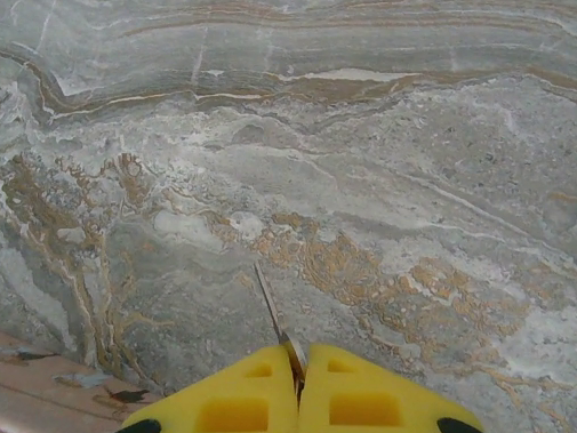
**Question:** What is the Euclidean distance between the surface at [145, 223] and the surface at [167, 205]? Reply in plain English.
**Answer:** A straight line from the surface at [145, 223] to the surface at [167, 205] would be 1.4 centimetres long.

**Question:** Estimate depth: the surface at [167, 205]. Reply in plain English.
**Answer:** The surface at [167, 205] is at a depth of 22.8 centimetres.

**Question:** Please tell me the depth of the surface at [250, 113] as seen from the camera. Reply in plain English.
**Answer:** The surface at [250, 113] is at a depth of 23.3 centimetres.

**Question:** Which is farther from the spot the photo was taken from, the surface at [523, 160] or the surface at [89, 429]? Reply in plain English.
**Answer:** Between the surface at [523, 160] and the surface at [89, 429], the more distant from the lens is the surface at [523, 160].

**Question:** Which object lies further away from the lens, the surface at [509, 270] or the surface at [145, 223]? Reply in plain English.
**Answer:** For the surface at [509, 270] versus the surface at [145, 223], the deeper object is the surface at [145, 223].

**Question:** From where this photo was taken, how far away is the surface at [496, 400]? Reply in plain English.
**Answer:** Looking through the camera, the surface at [496, 400] is about 18.3 centimetres away.

